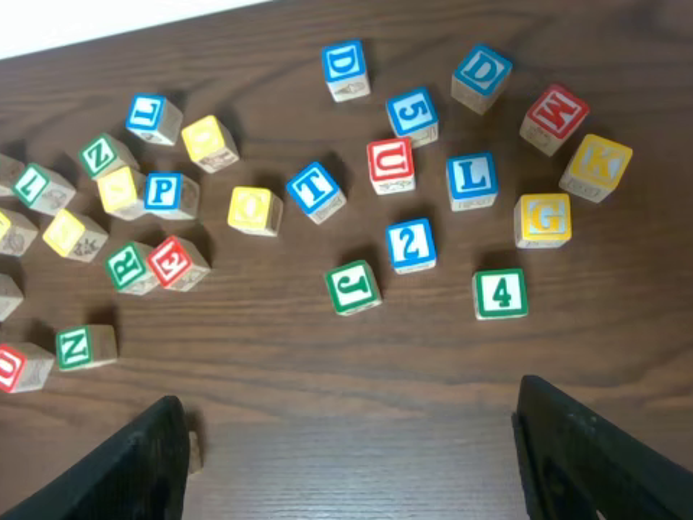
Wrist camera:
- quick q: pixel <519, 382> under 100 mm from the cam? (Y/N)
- N
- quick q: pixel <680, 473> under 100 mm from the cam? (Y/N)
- Y
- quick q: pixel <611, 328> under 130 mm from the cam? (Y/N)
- N
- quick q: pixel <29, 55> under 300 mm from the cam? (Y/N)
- N
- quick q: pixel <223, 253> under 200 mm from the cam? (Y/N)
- N
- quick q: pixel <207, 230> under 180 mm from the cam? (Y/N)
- N
